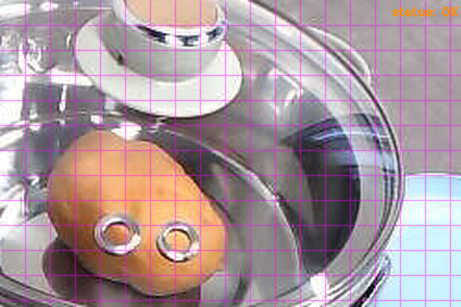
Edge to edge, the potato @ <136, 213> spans 9.2 centimetres.
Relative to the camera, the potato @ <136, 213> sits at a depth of 38.4 centimetres.
